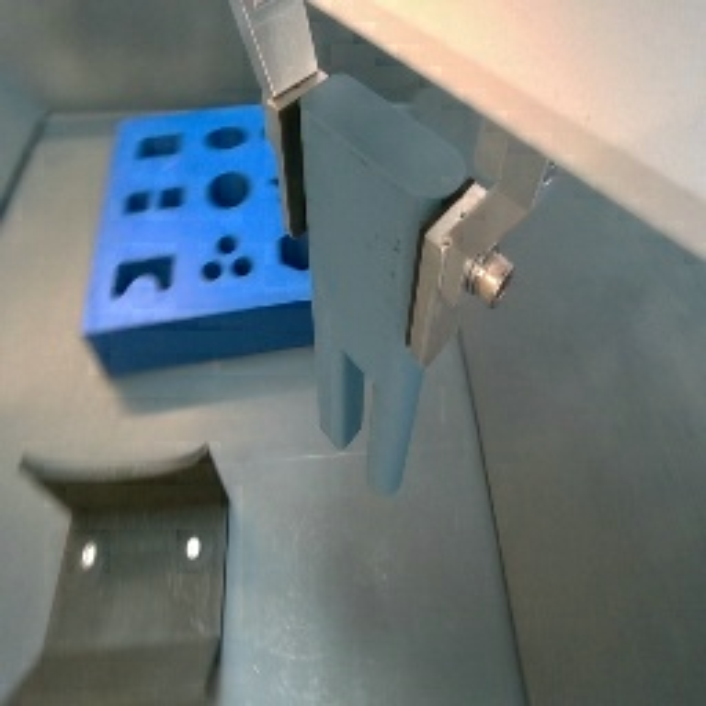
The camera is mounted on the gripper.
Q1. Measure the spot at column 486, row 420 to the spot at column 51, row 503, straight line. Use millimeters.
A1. They're about 358 mm apart.

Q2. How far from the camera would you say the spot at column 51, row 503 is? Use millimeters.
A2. About 339 mm from the camera.

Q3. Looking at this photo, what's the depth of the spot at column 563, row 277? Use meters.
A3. Roughly 0.342 m from the viewpoint.

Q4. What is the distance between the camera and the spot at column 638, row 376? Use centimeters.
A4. The depth is 28.2 cm.

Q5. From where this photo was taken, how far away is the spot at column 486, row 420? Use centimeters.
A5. The spot at column 486, row 420 sits about 36.3 cm away.

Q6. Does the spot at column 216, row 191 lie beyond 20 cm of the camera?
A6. yes

